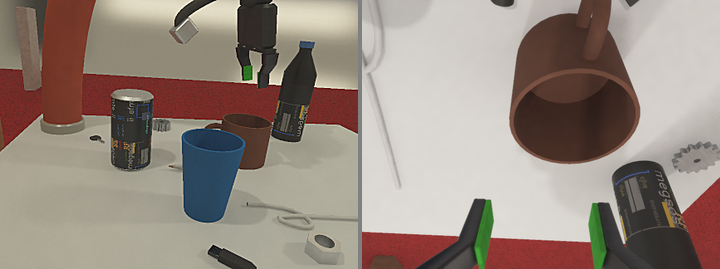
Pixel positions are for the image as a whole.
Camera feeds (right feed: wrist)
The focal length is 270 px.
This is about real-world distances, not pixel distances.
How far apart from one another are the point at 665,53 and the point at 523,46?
12.3 cm

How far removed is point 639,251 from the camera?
27.5 cm

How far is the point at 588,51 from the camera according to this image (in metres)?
0.154

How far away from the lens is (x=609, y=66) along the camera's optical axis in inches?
6.34

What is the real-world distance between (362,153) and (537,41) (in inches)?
10.66

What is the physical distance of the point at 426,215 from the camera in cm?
44.3

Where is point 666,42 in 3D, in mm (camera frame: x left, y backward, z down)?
(-105, -222, -77)

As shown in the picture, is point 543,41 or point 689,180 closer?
point 543,41

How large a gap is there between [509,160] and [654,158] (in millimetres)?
183

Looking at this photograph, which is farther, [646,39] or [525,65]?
[646,39]

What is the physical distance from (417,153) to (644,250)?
279 mm

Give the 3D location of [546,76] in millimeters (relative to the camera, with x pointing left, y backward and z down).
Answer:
(-3, -156, -34)

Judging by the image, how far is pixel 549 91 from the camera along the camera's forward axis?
253mm

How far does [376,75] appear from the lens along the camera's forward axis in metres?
0.246

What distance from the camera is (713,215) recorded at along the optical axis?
171.2 centimetres

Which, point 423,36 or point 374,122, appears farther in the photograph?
point 374,122

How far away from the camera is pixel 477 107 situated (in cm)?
27.4
